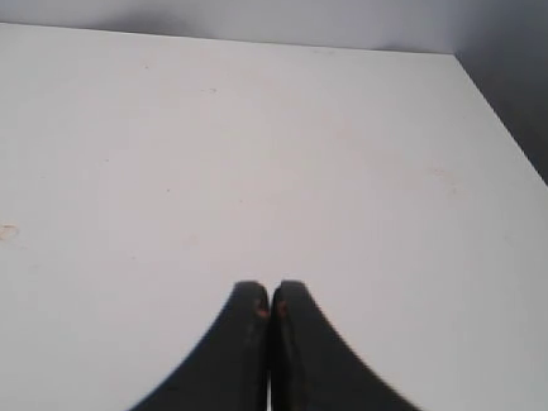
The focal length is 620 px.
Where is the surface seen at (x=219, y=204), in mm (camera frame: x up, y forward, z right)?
(1, 443, -39)

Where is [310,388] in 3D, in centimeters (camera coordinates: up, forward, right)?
(-2.3, 7.8, 0.5)

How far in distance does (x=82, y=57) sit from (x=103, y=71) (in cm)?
3.6

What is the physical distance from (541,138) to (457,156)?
27.2cm

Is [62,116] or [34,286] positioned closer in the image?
[34,286]

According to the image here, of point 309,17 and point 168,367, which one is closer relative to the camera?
point 168,367

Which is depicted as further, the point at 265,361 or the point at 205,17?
the point at 205,17

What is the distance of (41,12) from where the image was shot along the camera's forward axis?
0.655m

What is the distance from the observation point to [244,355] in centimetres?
8.8

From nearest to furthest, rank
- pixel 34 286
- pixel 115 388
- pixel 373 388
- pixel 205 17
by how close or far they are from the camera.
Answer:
1. pixel 373 388
2. pixel 115 388
3. pixel 34 286
4. pixel 205 17

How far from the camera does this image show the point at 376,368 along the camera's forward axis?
34.2cm

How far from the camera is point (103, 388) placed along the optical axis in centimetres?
31.1

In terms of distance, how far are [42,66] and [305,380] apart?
574 millimetres

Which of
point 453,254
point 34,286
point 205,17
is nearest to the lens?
point 34,286

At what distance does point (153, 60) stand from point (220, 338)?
57.0 centimetres

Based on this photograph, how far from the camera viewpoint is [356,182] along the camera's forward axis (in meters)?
0.485

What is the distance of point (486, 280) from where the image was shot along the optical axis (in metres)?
0.411

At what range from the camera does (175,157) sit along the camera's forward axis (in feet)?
1.595

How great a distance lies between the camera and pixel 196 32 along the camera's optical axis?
0.681 m

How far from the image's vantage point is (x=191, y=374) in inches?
3.23

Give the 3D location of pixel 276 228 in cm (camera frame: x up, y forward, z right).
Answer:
(-1.6, 43.0, 0.2)

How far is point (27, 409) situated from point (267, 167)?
255 millimetres

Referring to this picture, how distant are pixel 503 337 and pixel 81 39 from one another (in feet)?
1.640
